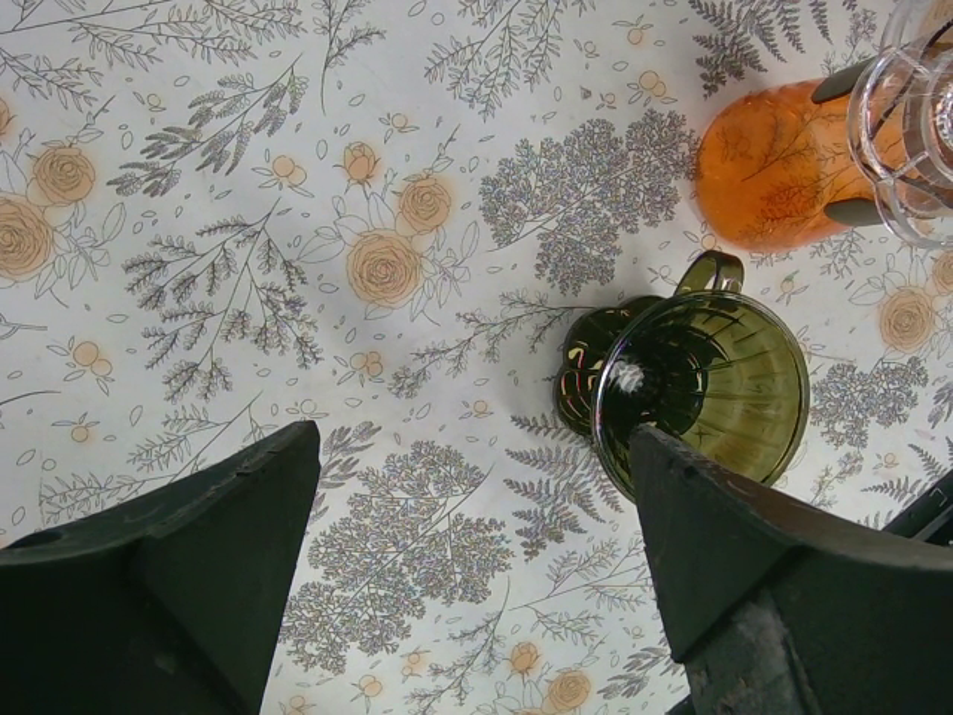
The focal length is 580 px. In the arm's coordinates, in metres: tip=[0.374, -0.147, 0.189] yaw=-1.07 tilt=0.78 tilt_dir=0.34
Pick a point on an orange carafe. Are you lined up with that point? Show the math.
Orange carafe: pixel (776, 163)
Where the gripper would land if lowered straight down: (426, 367)
Error right in the image ≈ 0.161 m
Error up in the image ≈ 0.103 m
Image right, in the arm's axes = (cos(yaw), sin(yaw)) = (cos(-1.07), sin(-1.07)) = (0.480, -0.877)
Image up, in the arm's axes = (-sin(yaw), cos(yaw)) = (0.877, 0.480)
Move = error right × image right + error up × image up = 0.161 × (0.480, -0.877) + 0.103 × (0.877, 0.480) = (0.168, -0.092) m
New position = tip + move = (0.374, -0.147) + (0.168, -0.092) = (0.542, -0.239) m
Length of the move = √(0.168² + (-0.092)²) = 0.192 m
Lined up (within 0.02 m)? 0.192 ≥ 0.02, so no
